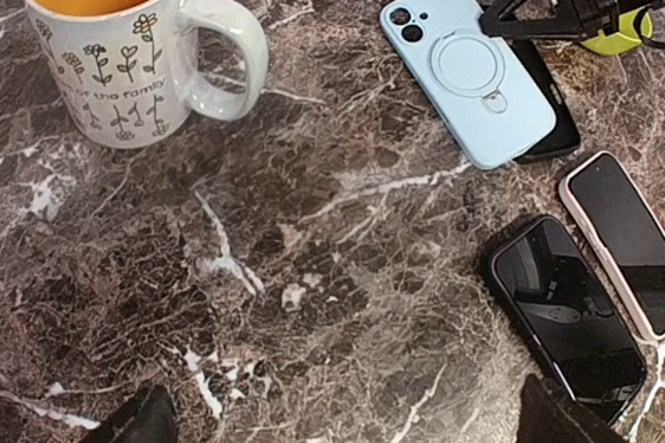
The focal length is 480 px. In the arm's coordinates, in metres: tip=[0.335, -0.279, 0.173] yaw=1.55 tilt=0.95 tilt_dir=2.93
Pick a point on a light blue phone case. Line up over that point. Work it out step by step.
Light blue phone case: at (485, 96)
Going straight down, the gripper lands at: (272, 408)
Offset right in the picture ~ 0.141 m
Offset up in the picture ~ 0.204 m
Picture right, in the arm's axes = (cos(yaw), sin(yaw)) = (cos(1.55), sin(1.55)) = (0.021, 1.000)
Picture up, in the arm's axes = (-sin(yaw), cos(yaw)) = (-1.000, 0.021)
Move = offset right * picture right + offset up * picture up = 0.141 * (0.021, 1.000) + 0.204 * (-1.000, 0.021) = (-0.201, 0.145) m
Target = tip + move = (0.335, -0.279) + (-0.201, 0.145) = (0.134, -0.134) m
Length of the move = sqrt((-0.201)**2 + 0.145**2) = 0.248 m
Already lined up (within 0.02 m)? 0.248 >= 0.02, so no
